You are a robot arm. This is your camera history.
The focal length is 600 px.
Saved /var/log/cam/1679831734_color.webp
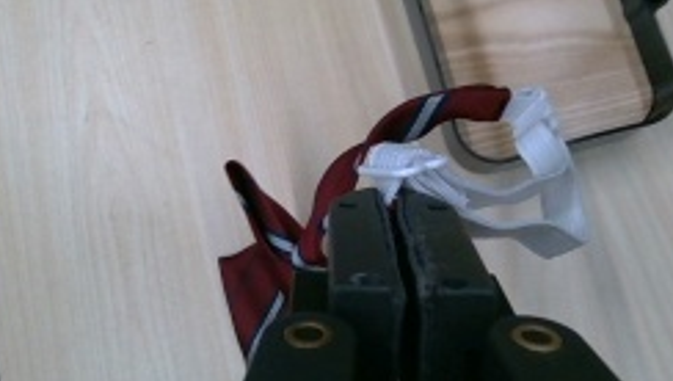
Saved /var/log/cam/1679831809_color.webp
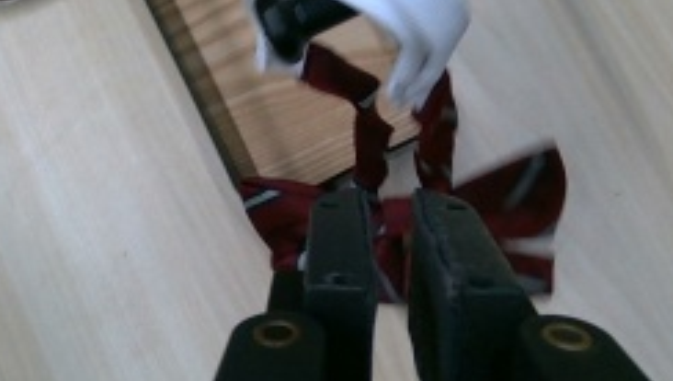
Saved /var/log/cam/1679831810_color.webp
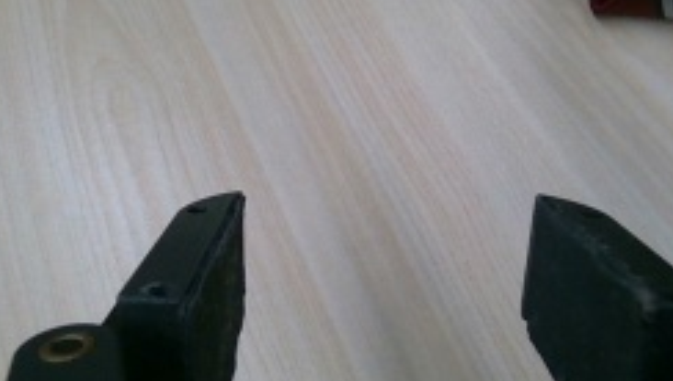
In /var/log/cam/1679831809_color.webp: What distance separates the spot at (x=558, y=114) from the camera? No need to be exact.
29 centimetres.
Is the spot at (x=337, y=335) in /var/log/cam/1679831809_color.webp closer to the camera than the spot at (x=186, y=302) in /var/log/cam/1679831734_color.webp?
Yes.
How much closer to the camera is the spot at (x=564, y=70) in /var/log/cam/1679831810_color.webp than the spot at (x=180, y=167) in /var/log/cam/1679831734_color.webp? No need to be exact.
9 centimetres.
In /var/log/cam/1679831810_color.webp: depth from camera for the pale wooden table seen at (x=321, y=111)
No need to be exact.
20 centimetres.
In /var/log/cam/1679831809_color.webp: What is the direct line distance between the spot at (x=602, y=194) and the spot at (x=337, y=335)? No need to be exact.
25 centimetres.
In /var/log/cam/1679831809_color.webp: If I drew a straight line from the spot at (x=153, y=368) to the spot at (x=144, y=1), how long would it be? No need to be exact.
18 centimetres.
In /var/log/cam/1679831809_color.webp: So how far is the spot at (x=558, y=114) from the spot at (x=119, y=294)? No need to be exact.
23 centimetres.
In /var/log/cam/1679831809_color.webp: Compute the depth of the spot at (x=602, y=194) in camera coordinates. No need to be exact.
29 centimetres.
